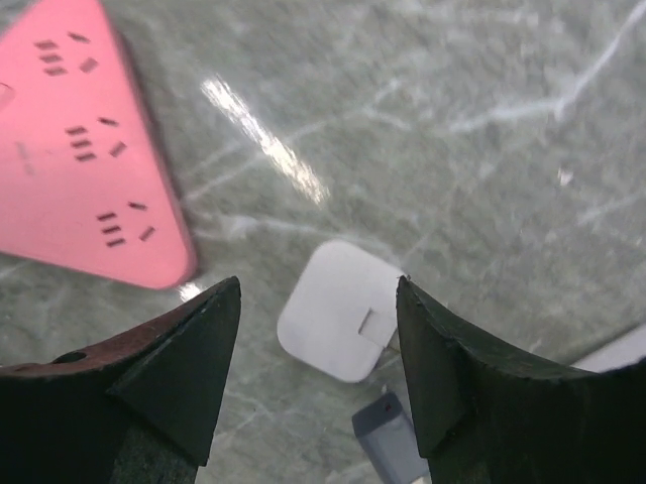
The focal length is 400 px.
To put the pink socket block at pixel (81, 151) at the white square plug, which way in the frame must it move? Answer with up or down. down
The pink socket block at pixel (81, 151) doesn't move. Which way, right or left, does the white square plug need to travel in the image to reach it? left
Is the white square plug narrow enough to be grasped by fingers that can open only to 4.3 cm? nope
